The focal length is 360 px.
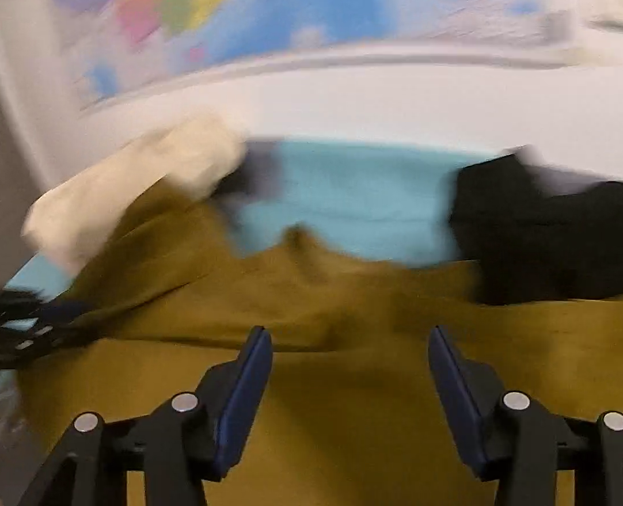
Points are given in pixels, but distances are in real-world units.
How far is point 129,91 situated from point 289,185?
0.374 meters

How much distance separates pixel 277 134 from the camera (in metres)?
0.446

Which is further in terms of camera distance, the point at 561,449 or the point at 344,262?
the point at 344,262

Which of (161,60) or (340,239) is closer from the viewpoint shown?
(340,239)

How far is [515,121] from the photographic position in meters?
0.286

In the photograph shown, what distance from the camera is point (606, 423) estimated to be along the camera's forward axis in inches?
2.12

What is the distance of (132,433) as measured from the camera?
6.9 cm

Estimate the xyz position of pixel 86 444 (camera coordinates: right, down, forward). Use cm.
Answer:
(-5.2, 4.2, 5.9)

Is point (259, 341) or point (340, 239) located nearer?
point (259, 341)

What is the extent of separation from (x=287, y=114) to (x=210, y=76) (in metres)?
0.121

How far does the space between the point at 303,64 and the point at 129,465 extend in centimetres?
38.3

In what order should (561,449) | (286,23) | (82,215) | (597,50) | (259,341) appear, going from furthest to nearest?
(82,215) > (286,23) > (597,50) > (259,341) > (561,449)

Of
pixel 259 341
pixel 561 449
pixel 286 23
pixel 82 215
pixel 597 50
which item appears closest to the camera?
pixel 561 449

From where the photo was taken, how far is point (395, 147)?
358mm

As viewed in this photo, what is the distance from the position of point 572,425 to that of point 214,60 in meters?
0.470

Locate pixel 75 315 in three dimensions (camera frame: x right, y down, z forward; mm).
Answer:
(-191, 48, 236)

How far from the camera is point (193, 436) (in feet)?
0.226

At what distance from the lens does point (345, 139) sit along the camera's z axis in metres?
0.409

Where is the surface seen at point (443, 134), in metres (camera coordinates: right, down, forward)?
(0.135, -0.126, 0.338)

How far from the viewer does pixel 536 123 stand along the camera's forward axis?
0.275 metres

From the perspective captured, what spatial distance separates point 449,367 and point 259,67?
39.1cm

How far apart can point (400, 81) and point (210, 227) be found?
23.0cm

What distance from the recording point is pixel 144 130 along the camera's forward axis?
56.3 centimetres
